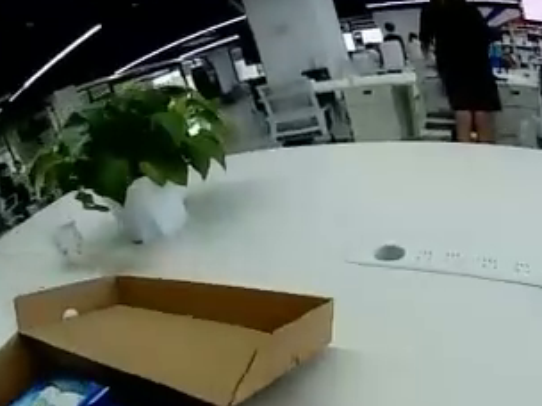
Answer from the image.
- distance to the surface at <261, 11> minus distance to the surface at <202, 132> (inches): 175
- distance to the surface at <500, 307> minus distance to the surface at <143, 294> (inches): -4
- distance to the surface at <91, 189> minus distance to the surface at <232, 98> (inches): -200
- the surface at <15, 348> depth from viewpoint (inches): 12
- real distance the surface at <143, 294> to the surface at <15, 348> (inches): 7
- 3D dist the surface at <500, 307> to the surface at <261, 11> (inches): 222
